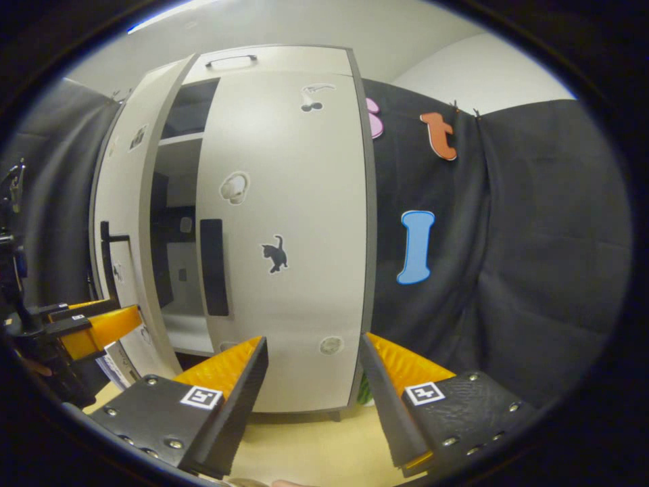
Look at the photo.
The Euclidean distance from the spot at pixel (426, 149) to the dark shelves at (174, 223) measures 924 mm.
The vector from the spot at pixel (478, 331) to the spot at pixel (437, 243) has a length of 555 mm.
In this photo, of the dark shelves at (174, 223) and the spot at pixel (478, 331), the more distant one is the spot at pixel (478, 331).
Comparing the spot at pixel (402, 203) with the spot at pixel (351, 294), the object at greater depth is the spot at pixel (402, 203).
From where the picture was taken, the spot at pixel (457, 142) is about 710 mm away.
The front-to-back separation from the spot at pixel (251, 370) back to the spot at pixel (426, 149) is 589 mm.
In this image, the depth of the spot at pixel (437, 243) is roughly 732 mm.
